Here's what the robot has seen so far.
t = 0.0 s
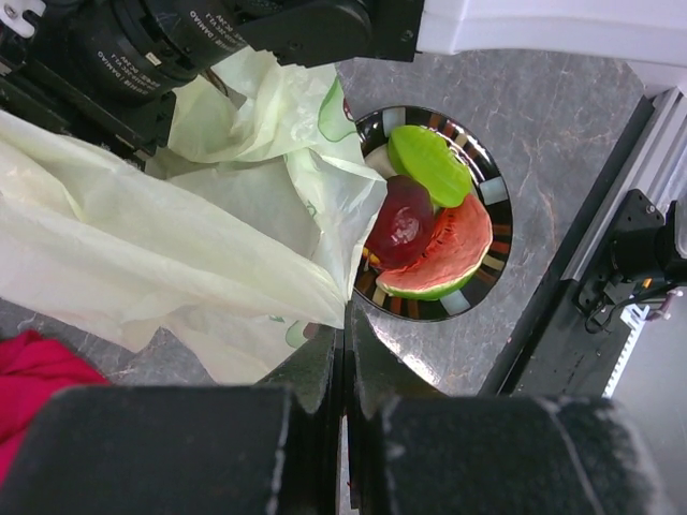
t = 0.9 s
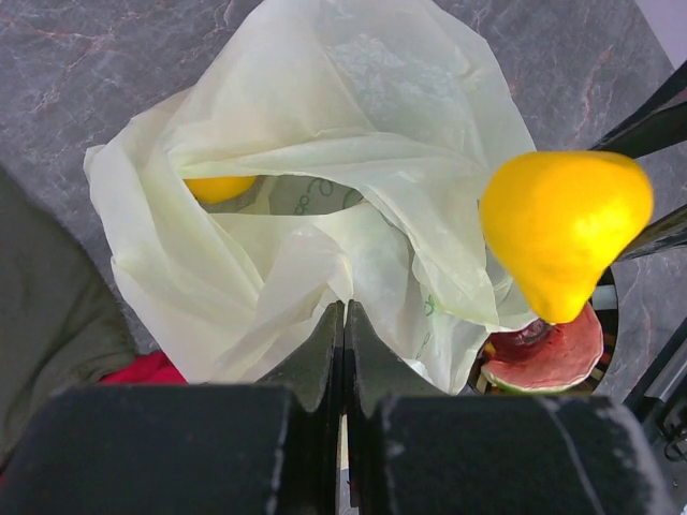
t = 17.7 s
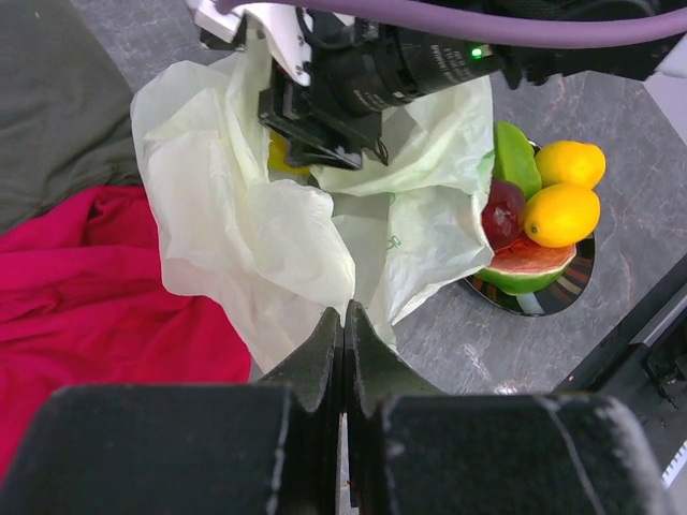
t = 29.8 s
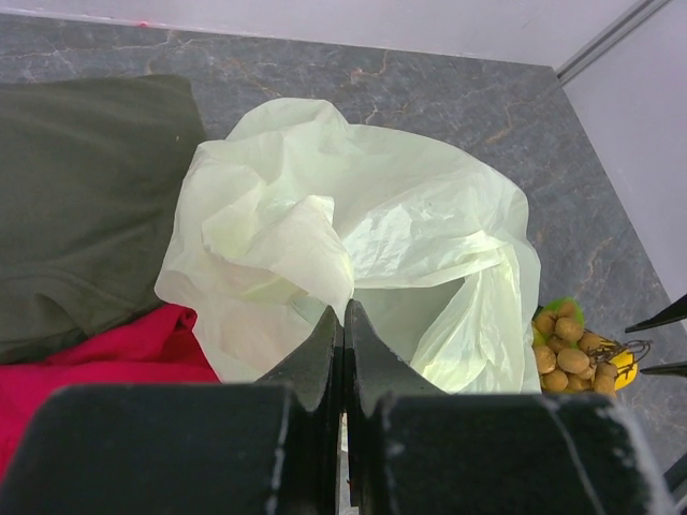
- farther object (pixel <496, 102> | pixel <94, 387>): Pixel <496, 102>
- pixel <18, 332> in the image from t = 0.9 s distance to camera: 28.2 centimeters
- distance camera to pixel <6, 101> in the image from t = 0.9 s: 31.5 centimeters
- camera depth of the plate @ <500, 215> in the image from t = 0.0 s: 46.5 centimeters
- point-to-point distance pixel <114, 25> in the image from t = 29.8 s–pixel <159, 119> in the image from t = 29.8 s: 15.3 centimeters
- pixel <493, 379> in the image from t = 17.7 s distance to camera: 43.3 centimeters
